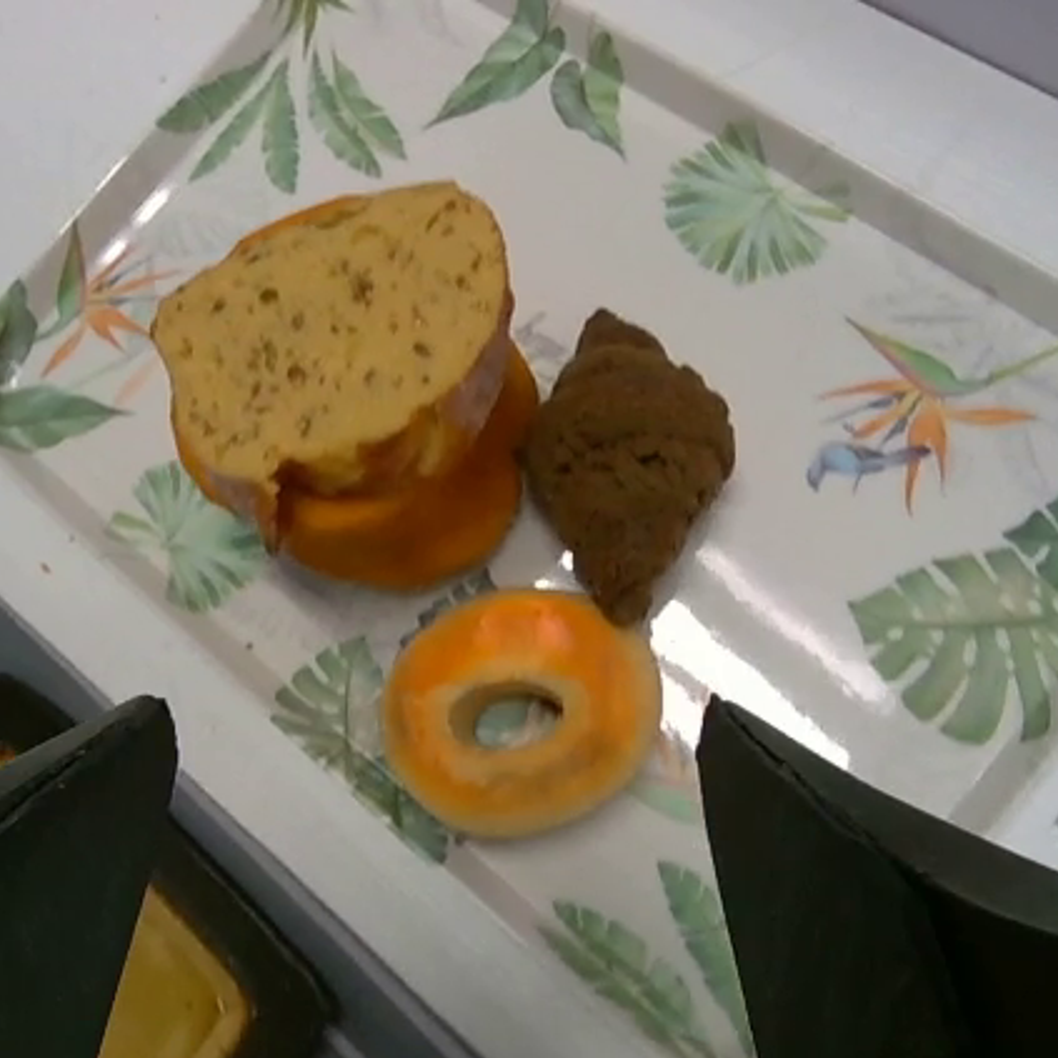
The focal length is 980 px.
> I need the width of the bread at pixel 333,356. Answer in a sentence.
I'd put it at 4.3 inches.
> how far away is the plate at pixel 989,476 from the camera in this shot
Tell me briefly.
13.8 inches from the camera.
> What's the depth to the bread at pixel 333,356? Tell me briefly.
Looks like 11.3 inches.
